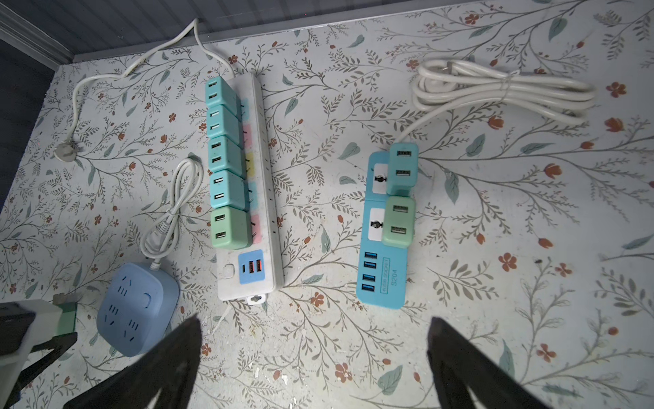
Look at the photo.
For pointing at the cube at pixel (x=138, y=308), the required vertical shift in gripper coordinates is down.
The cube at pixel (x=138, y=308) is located 33.4 centimeters from the end effector's fingertips.
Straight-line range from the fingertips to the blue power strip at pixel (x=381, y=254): 16.7 centimeters.
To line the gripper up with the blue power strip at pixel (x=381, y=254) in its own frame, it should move 7.3 centimeters to the right and 7.2 centimeters down.
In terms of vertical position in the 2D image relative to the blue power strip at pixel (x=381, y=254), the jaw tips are further down.
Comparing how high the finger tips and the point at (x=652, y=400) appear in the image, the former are higher.
